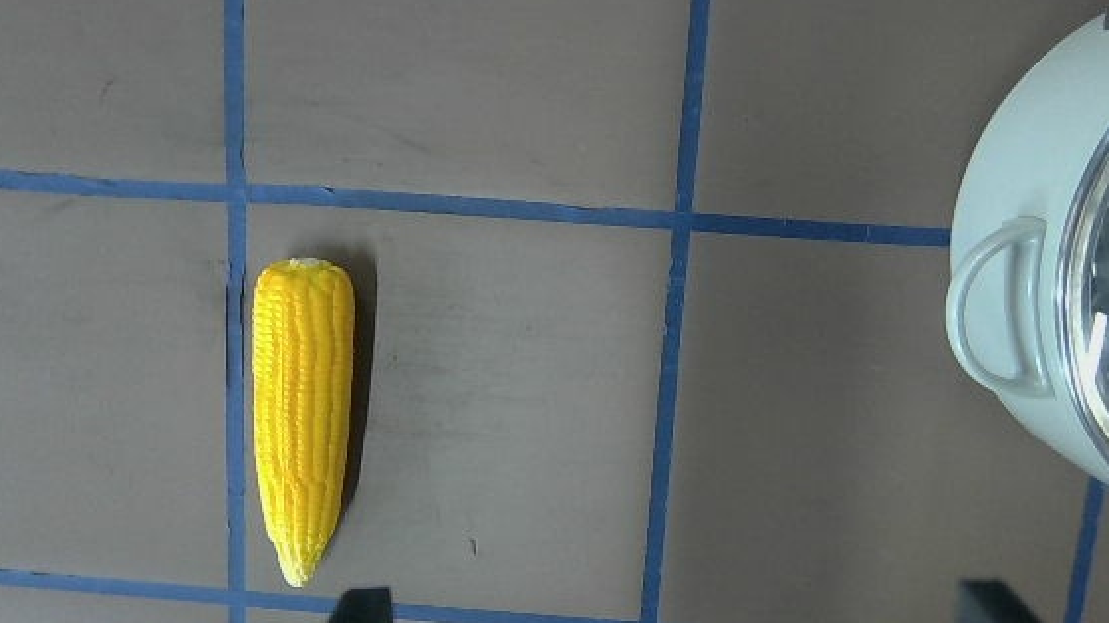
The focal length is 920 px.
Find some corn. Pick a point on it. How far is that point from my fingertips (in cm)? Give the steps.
Where the fingertips would meet: at (665, 606), depth ≈ 16.0 cm
Corn: at (304, 298), depth ≈ 45.6 cm
Ahead = object depth - fingertip depth = 45.6 - 16.0 = 29.6 cm
Right of the fingertips ≈ -15.8 cm
Down from the fingertips ≈ -4.5 cm
Distance = √(ahead² + right² + down²) = √(29.6² + (-15.8)² + (-4.5)²) = 33.9 cm
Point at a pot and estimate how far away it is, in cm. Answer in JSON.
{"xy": [1086, 298], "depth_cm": 35.1}
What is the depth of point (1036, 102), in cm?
40.9
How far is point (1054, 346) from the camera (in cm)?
35.6
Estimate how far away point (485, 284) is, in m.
0.50
